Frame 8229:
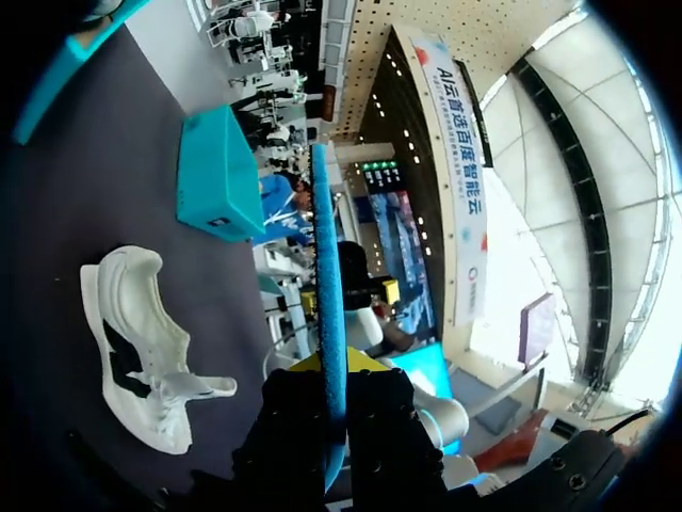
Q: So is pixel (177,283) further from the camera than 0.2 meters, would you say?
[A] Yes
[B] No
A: A
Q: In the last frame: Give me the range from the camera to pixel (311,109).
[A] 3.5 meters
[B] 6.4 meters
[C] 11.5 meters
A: B
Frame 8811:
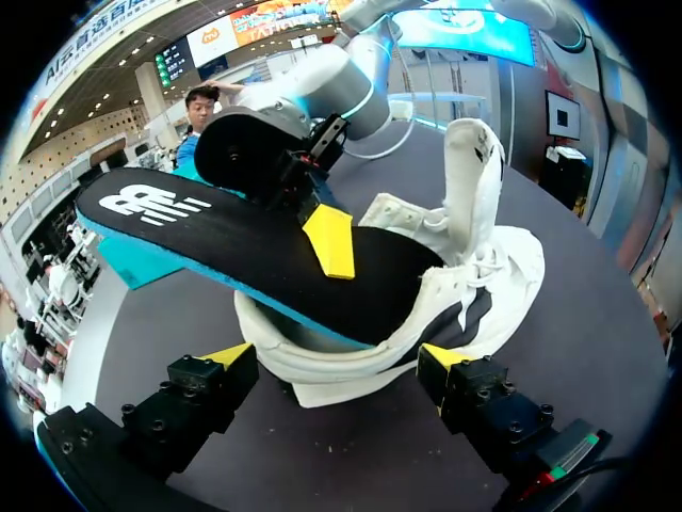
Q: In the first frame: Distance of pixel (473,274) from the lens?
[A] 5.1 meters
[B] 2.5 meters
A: A
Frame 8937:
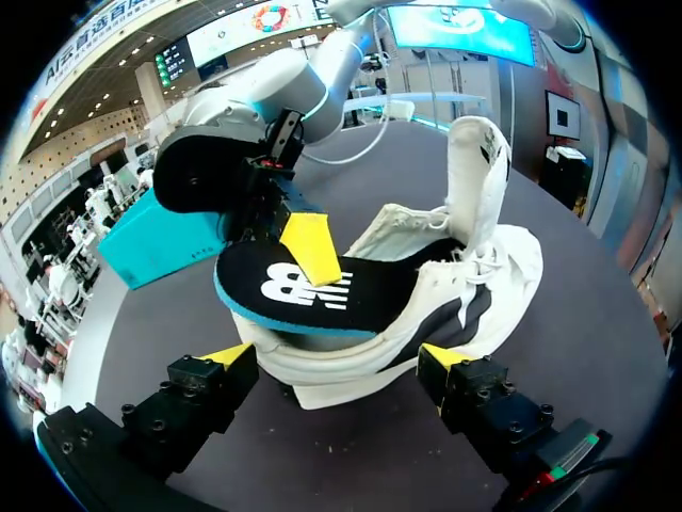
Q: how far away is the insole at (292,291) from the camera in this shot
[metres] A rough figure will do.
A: 0.1 meters
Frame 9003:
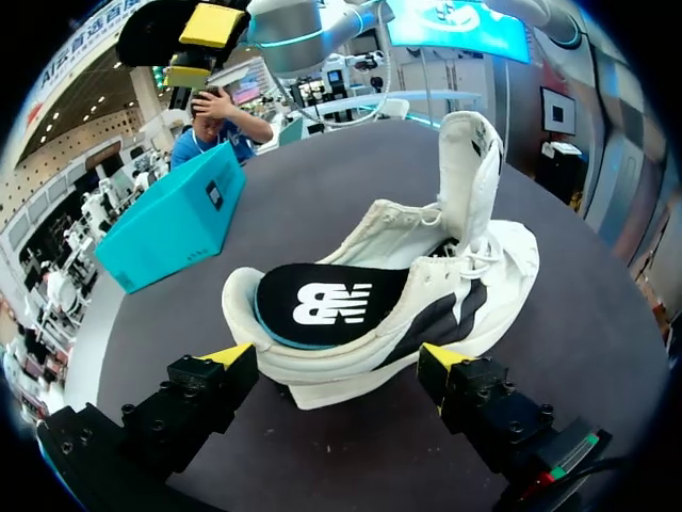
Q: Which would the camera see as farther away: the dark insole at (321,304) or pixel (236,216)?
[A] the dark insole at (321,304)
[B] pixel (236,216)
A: B
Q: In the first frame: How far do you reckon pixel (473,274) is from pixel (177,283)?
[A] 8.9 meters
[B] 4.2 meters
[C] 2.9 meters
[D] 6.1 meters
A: D
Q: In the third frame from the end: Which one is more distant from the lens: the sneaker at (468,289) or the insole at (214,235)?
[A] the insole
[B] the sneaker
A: B
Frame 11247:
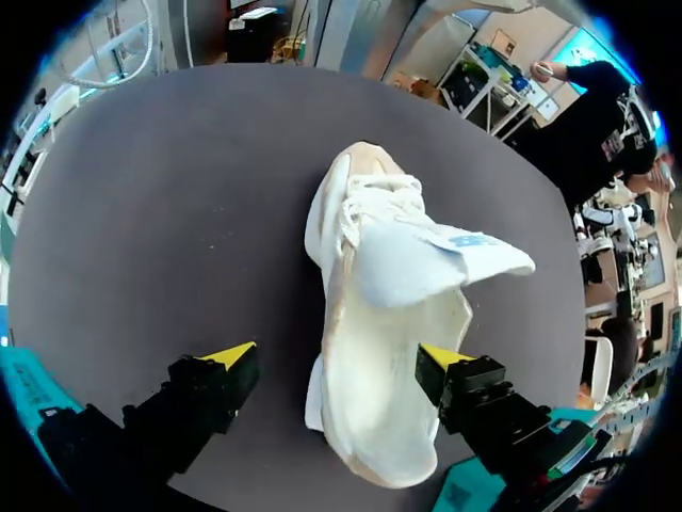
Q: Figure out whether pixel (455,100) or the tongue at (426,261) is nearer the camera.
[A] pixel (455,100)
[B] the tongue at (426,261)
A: B
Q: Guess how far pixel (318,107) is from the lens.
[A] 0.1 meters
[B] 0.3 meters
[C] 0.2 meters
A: B
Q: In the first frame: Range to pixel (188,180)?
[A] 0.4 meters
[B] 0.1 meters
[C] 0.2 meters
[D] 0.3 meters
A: A
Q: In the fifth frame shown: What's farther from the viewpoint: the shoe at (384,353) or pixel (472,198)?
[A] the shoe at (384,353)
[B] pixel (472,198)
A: B
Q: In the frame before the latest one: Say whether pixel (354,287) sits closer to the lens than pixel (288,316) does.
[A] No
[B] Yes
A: A
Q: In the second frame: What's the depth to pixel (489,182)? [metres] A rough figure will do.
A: 0.1 meters
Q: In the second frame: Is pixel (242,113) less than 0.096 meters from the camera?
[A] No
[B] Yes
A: A
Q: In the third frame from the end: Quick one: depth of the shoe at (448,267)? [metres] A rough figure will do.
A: 0.1 meters
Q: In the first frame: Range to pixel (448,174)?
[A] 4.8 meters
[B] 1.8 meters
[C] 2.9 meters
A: A
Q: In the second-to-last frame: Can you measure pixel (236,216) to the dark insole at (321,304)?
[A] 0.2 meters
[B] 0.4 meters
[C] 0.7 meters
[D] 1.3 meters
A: B
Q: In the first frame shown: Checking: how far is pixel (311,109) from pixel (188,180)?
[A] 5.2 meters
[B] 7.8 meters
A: B
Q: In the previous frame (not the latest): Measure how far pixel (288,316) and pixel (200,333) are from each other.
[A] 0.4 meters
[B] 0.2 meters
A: B
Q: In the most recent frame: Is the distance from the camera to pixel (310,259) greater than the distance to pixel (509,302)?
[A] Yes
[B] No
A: B
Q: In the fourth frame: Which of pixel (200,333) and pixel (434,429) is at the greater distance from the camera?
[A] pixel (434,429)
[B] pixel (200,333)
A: B
